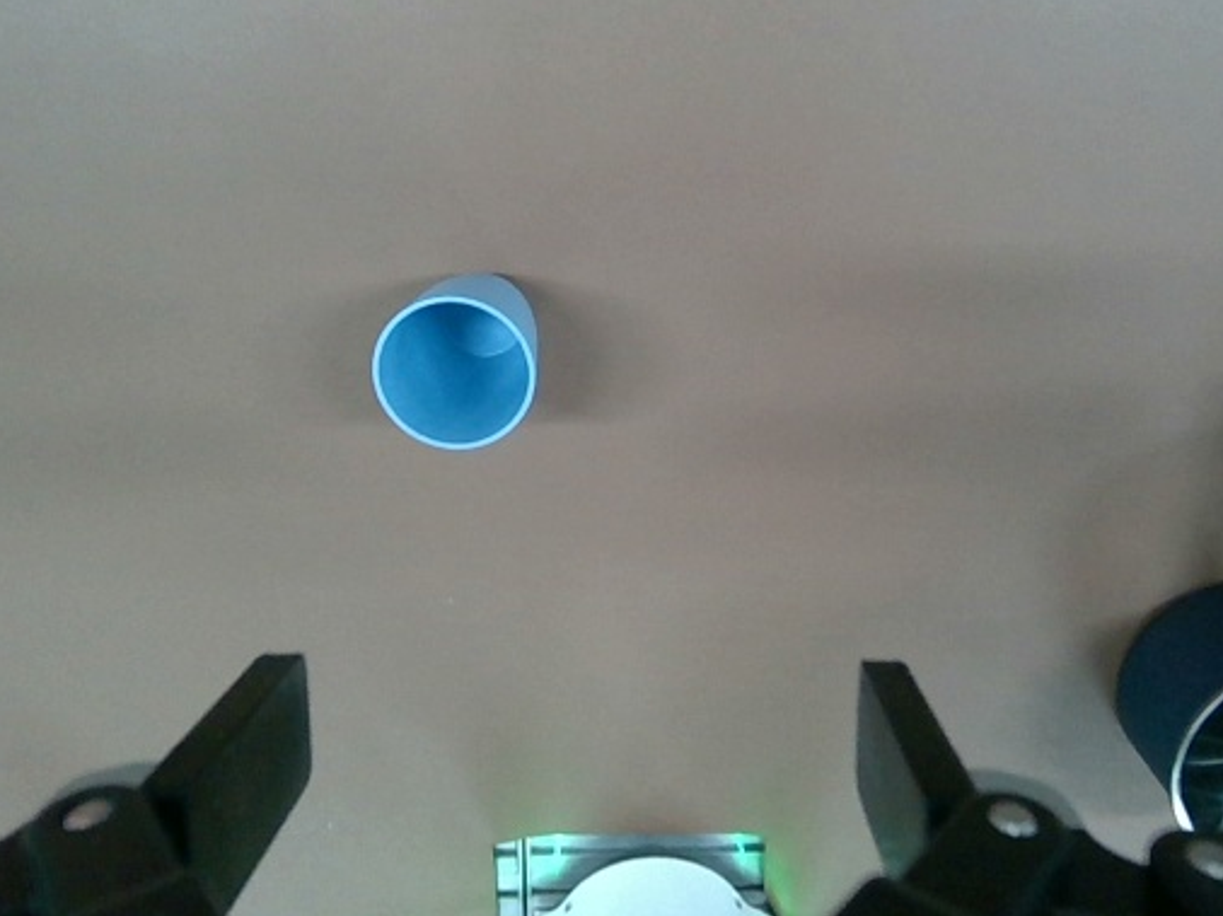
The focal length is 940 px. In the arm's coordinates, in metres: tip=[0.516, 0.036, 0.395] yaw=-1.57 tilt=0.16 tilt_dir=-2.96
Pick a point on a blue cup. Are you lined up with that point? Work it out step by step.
Blue cup: at (458, 361)
Going straight down, the gripper lands at: (607, 261)
Offset right in the image ≈ -0.088 m
Offset up in the image ≈ -0.054 m
Image right, in the arm's axes = (cos(yaw), sin(yaw)) = (cos(-1.57), sin(-1.57)) = (0.001, -1.000)
Image up, in the arm's axes = (-sin(yaw), cos(yaw)) = (1.000, 0.001)
Move = offset right * image right + offset up * image up = -0.088 * (0.001, -1.000) + (-0.054) * (1.000, 0.001) = (-0.054, 0.088) m
Goal = tip + move = (0.516, 0.036) + (-0.054, 0.088) = (0.462, 0.124) m
Distance to move = sqrt((-0.054)^2 + 0.088^2) = 0.103 m
Lined up (within 0.02 m)? 0.103 >= 0.02, so no
